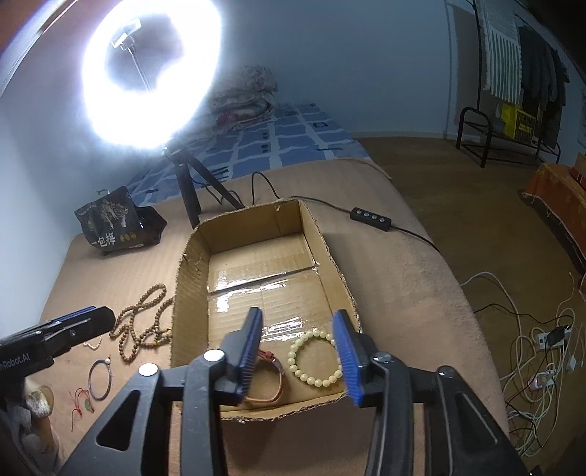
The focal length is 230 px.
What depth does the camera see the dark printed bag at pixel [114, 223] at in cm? 37.4 cm
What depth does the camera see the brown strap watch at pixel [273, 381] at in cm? 20.7 cm
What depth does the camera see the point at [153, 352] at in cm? 24.7 cm
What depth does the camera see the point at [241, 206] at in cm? 43.4 cm
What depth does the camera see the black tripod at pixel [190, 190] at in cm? 34.1 cm
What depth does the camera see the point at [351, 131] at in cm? 149.1 cm
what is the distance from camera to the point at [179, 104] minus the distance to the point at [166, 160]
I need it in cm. -64.0 cm
